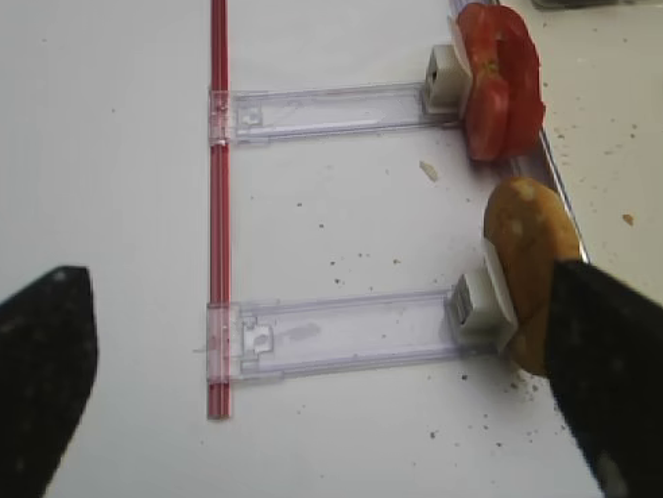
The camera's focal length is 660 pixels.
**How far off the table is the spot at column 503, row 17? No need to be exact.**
approx. 6 cm

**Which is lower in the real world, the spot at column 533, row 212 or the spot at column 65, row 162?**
the spot at column 65, row 162

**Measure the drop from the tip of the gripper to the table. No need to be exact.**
approx. 21 cm

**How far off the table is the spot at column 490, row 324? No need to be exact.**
approx. 3 cm

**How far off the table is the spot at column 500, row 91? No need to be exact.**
approx. 5 cm

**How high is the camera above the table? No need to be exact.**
approx. 33 cm

